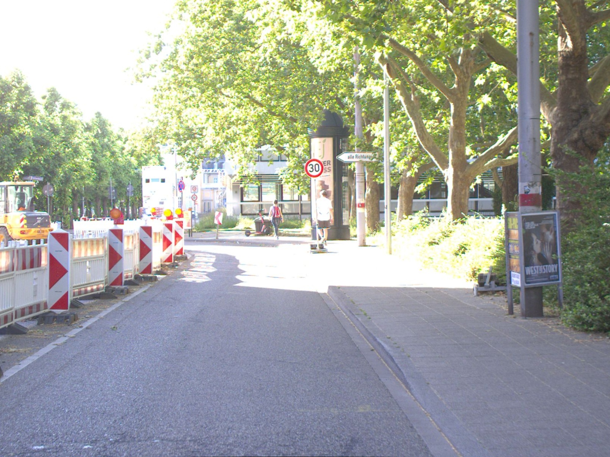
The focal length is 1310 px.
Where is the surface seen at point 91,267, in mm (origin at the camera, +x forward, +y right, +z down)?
(20385, -3341, 602)

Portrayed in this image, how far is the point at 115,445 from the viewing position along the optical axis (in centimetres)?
860

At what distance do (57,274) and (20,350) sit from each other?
3240 mm

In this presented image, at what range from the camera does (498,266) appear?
851 inches

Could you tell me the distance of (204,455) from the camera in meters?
8.29

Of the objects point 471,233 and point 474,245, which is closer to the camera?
point 474,245

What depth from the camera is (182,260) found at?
110 ft

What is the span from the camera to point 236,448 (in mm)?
8398

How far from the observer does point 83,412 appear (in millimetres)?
9962

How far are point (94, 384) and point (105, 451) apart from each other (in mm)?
3109

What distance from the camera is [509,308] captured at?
17.6 metres

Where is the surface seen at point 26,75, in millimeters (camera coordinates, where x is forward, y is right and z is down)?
(70229, -15044, -8201)

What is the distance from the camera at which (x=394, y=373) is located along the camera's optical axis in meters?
12.3

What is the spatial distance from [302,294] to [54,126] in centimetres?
5539

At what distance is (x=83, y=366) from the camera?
12.8 meters

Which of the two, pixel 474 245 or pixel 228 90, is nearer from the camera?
pixel 474 245

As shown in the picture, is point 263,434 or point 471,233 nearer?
point 263,434

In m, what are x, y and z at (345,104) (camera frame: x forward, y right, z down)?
(52.99, 1.65, -4.98)

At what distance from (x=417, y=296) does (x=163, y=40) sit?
33957 millimetres

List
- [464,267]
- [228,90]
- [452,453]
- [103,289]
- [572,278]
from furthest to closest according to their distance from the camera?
[228,90] > [464,267] > [103,289] > [572,278] > [452,453]

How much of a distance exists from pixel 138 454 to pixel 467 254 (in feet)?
60.0

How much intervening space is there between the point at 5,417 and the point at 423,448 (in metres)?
3.29

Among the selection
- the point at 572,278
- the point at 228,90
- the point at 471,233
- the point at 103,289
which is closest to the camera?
the point at 572,278
